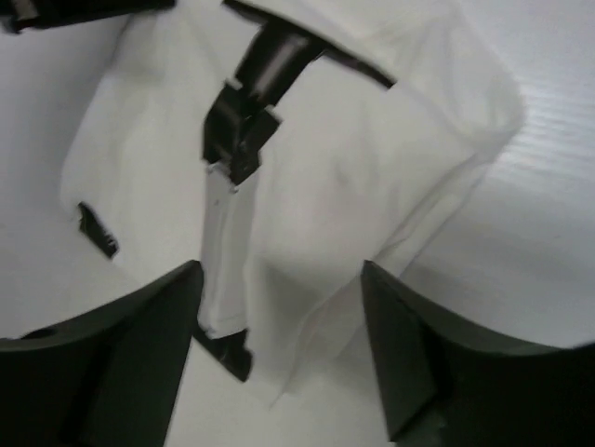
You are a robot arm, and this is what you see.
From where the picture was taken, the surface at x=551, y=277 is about 183 millimeters away.
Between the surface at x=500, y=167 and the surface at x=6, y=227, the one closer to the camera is the surface at x=500, y=167.
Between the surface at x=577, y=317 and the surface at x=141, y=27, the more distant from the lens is the surface at x=141, y=27.
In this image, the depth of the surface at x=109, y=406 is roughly 74 millimeters.
